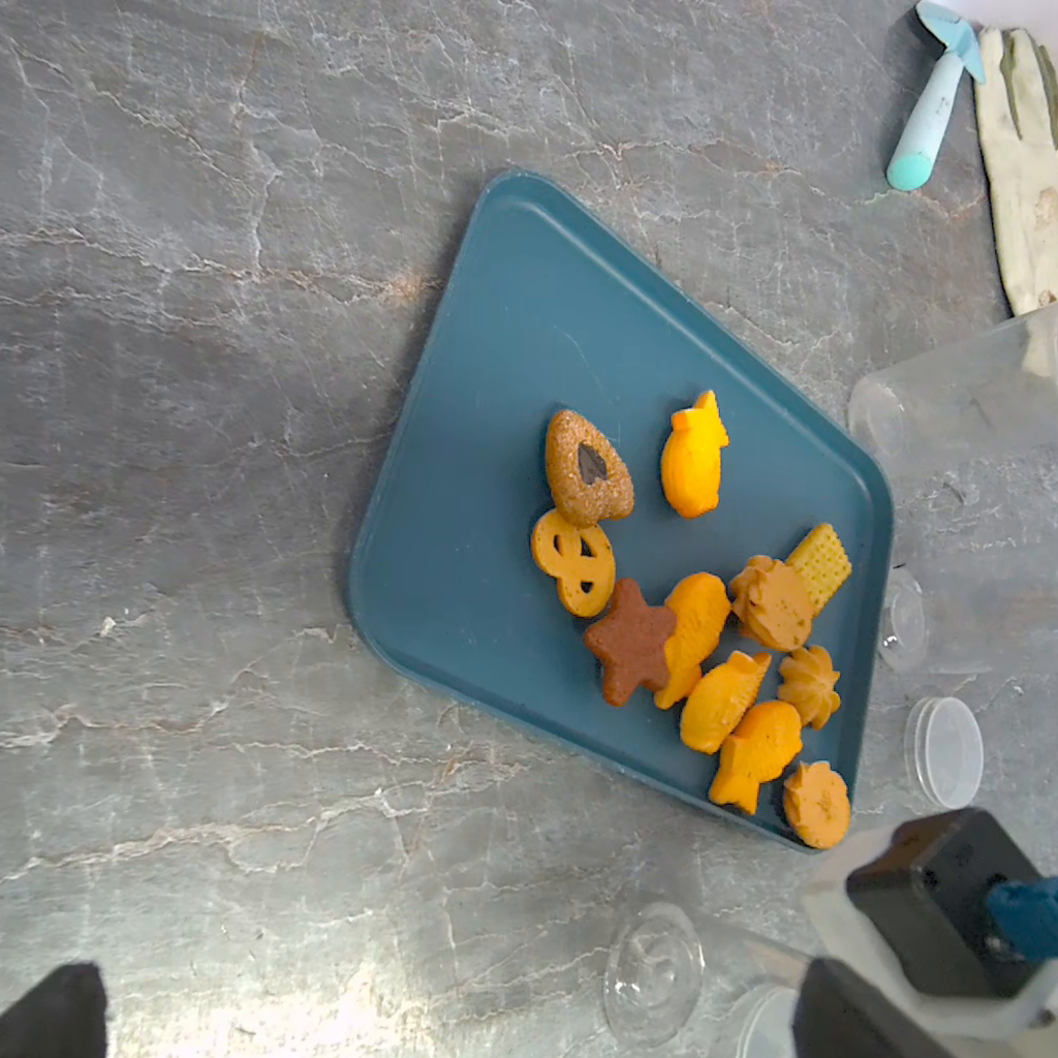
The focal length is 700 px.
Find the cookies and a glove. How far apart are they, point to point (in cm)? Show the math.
Cookies: at (701, 632), depth ≈ 32.2 cm
Glove: at (1026, 183), depth ≈ 53.2 cm
Offset in the image plane ≈ 45.8 cm
Depth offset = 53.2 − 32.2 = 21.0 cm
Distance = √(offset in the image plane² + depth offset²) = √(45.8² + 21.0²) = 50.4 cm
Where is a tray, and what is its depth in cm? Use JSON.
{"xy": [530, 353], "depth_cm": 30.9}
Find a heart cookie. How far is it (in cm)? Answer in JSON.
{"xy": [587, 467], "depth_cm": 30.6}
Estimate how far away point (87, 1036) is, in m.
0.094
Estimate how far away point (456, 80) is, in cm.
30.6
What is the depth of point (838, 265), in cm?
42.8
